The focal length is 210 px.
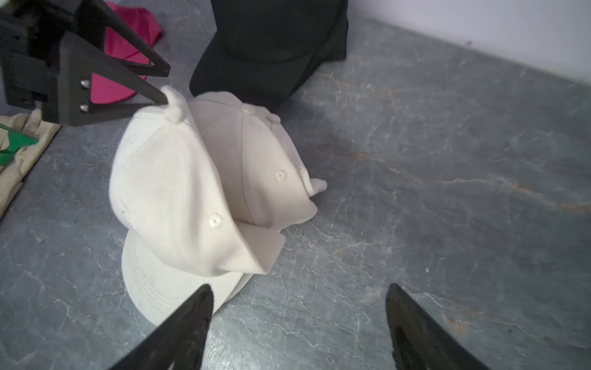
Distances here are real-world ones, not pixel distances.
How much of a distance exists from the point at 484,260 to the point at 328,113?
0.230 m

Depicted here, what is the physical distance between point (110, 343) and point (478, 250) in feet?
1.361

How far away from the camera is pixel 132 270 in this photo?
0.866ft

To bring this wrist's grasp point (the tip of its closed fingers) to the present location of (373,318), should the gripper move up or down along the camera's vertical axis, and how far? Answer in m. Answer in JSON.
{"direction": "down", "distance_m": 0.077}

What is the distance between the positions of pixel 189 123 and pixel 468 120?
0.306 metres

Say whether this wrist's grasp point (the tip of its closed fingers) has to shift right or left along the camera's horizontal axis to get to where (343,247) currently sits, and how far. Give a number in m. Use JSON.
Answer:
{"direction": "right", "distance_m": 0.052}

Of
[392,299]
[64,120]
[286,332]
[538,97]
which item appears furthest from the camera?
[538,97]

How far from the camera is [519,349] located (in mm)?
179

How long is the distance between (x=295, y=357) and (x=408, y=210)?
0.605 feet

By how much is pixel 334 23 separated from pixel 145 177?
0.282 metres

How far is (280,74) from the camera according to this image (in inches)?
10.99

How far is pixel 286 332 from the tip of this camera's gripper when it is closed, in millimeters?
152

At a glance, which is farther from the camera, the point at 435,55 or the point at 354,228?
the point at 435,55

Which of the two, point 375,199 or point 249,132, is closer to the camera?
point 249,132

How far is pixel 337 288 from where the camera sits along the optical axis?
21.8 centimetres

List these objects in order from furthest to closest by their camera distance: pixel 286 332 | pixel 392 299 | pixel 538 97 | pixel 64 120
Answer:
1. pixel 538 97
2. pixel 286 332
3. pixel 64 120
4. pixel 392 299

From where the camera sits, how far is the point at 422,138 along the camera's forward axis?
0.254m

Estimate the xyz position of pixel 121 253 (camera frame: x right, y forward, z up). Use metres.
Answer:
(-0.234, 0.275, -0.091)

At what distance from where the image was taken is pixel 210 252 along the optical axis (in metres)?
0.144

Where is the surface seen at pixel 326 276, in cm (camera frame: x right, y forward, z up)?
(3.2, 22.3, -9.7)

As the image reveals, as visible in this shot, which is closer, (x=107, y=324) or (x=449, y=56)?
(x=107, y=324)

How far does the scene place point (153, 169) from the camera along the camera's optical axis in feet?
0.473

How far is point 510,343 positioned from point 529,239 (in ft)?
0.303

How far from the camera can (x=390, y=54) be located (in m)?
0.303

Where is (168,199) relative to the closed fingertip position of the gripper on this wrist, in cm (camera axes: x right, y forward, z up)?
(-8.7, 4.3, 3.8)

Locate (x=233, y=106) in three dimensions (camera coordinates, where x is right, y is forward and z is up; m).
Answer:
(-0.058, 0.190, 0.063)

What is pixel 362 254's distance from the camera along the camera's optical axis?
0.736 ft
